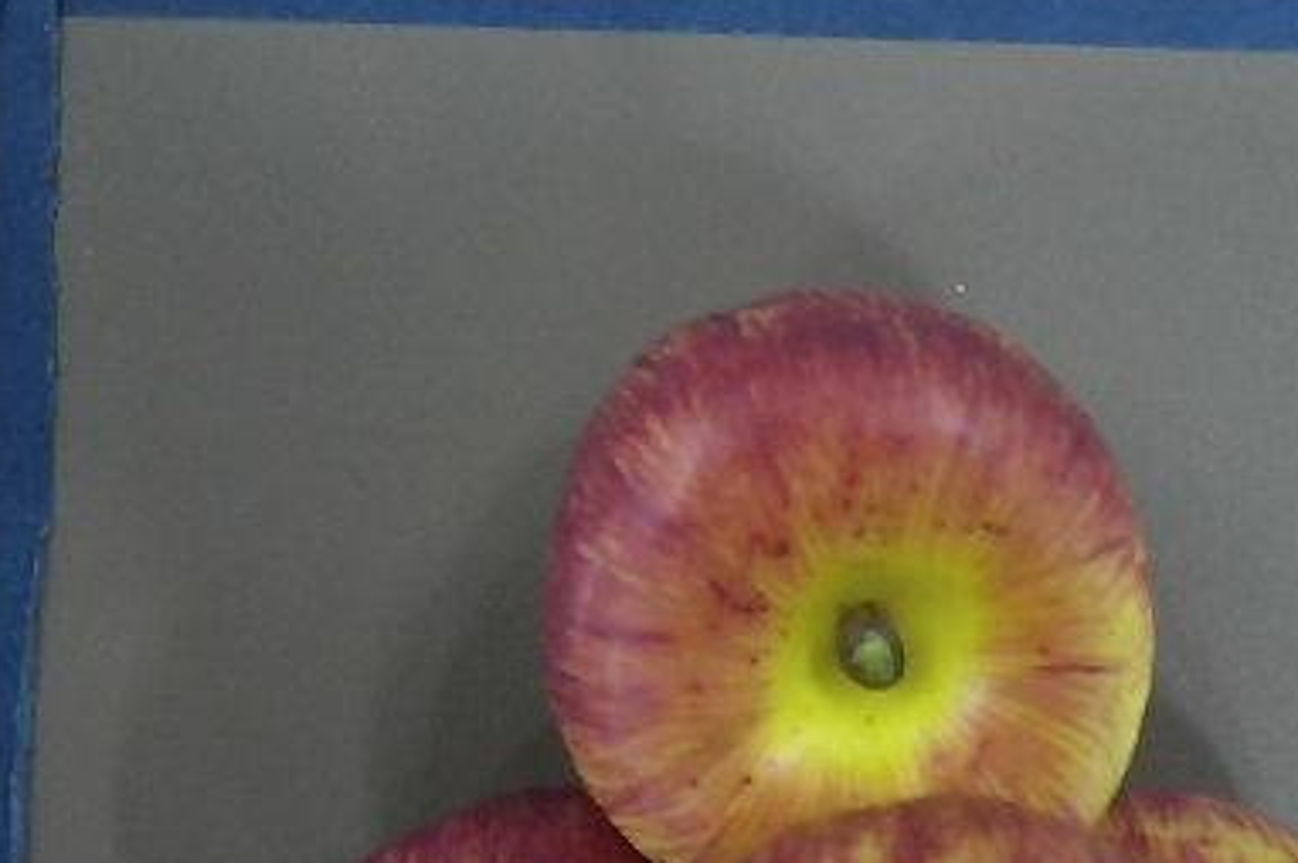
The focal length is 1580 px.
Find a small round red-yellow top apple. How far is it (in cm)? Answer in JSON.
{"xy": [847, 569], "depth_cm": 16.3}
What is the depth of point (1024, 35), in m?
0.22
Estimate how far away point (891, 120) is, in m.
0.22
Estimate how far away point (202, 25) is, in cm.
21.4
